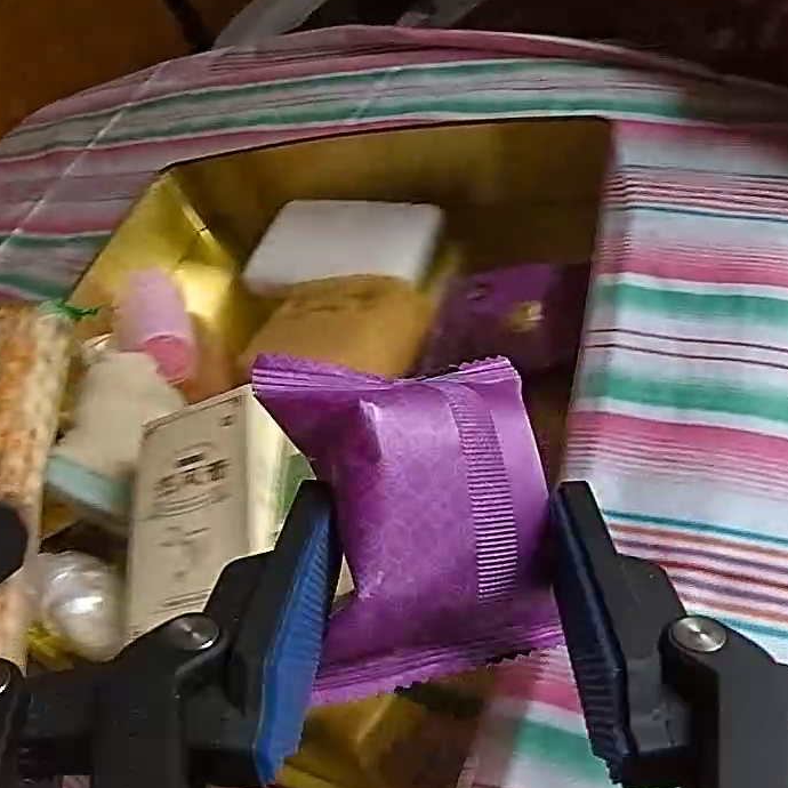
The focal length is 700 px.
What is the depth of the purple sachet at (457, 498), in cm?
11.6
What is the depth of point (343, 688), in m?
0.104
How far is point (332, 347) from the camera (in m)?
0.283
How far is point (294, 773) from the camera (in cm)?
19.7
